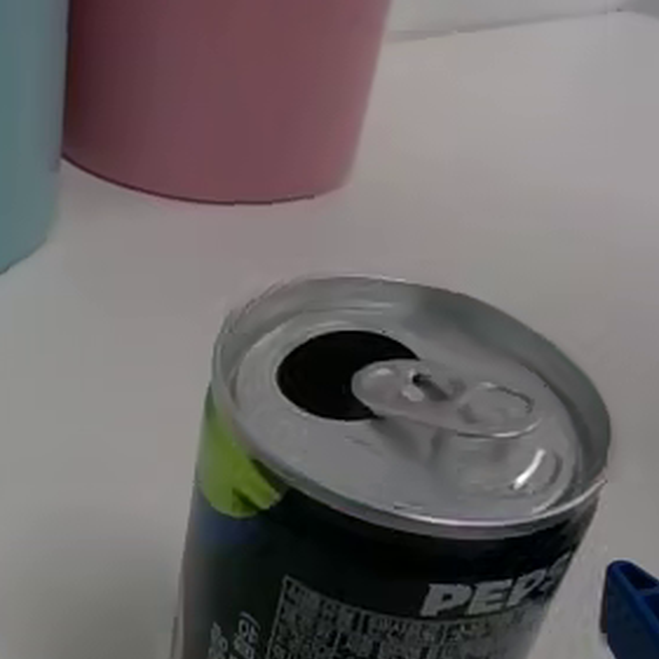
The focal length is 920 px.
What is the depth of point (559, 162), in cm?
49.1
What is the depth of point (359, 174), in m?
0.441
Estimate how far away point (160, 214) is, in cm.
38.0
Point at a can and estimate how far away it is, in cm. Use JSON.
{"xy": [371, 617], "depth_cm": 10.9}
